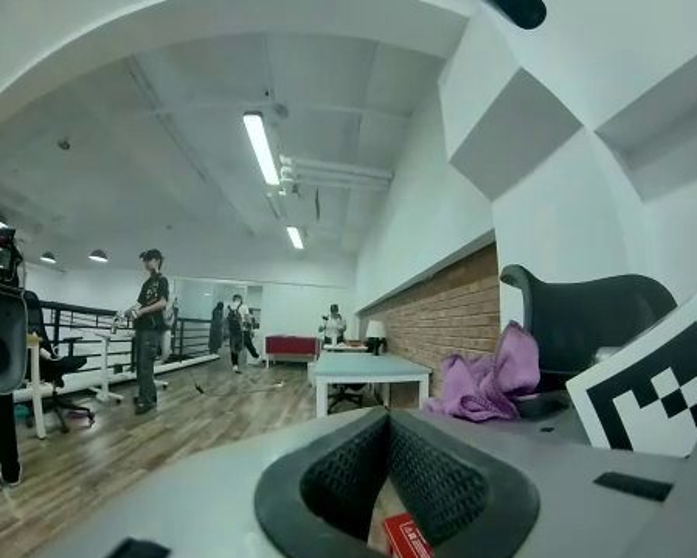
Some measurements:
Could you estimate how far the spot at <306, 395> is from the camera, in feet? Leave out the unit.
11

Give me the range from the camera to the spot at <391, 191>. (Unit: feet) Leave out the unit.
9

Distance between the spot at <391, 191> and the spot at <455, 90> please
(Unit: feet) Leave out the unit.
7

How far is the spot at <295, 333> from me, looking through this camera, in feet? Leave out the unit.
16

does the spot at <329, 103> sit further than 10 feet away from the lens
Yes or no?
No.

